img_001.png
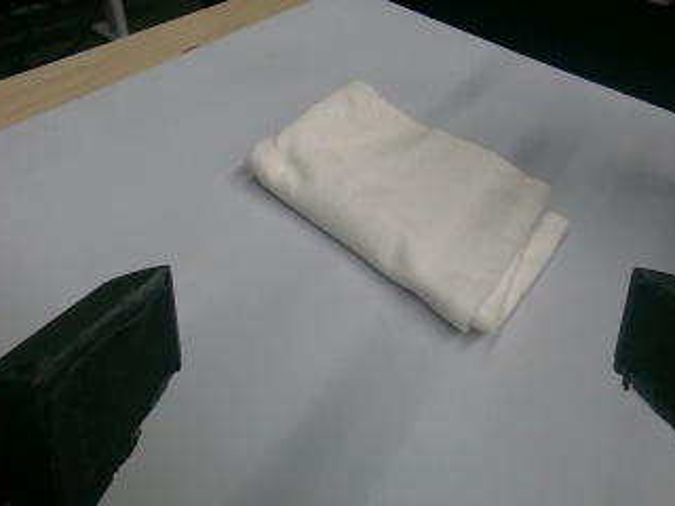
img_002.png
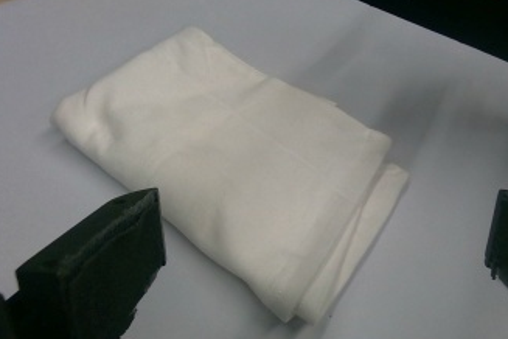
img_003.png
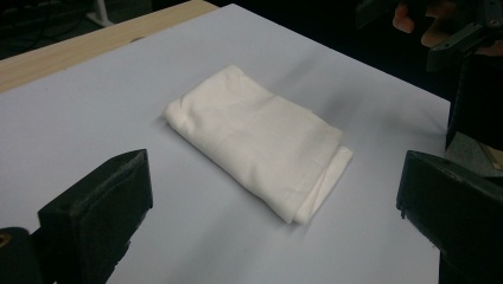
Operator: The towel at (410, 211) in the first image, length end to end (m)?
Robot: around 0.193 m
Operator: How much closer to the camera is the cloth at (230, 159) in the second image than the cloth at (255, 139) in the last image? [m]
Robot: 0.088 m
